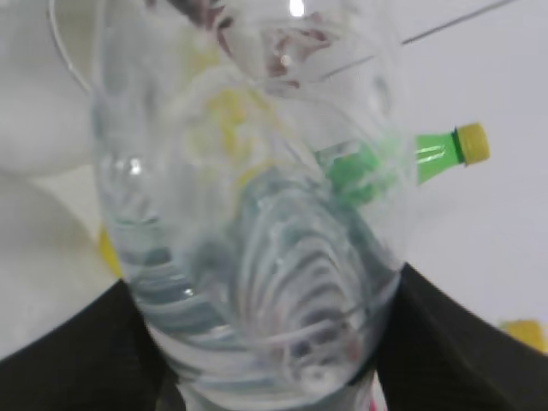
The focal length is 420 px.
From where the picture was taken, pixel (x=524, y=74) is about 414 millimetres away.
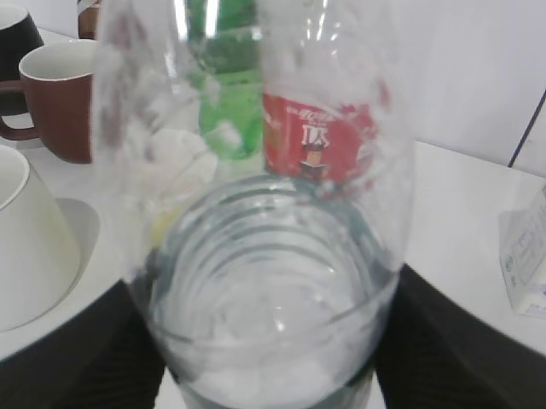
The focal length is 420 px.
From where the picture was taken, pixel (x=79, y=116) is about 411 millimetres away.
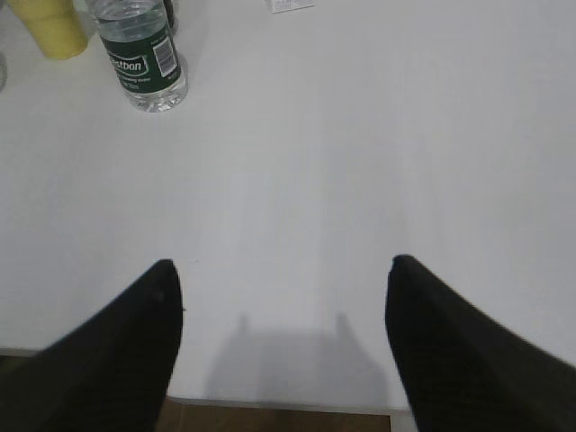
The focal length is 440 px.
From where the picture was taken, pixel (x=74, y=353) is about 76 millimetres away.
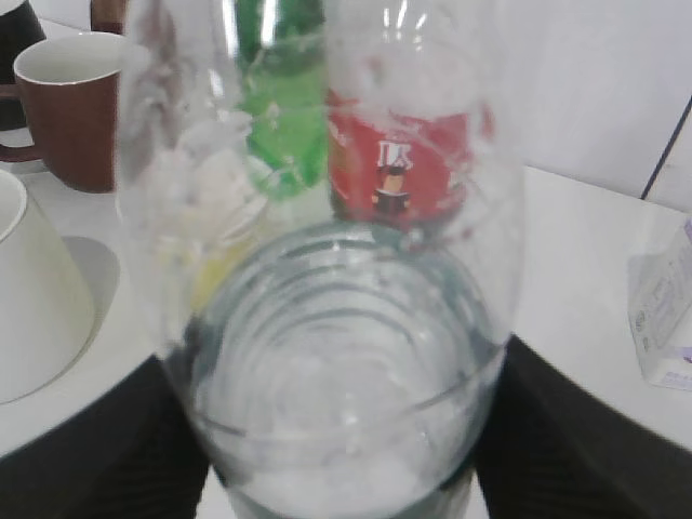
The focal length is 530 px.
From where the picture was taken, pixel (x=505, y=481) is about 92 millimetres away.
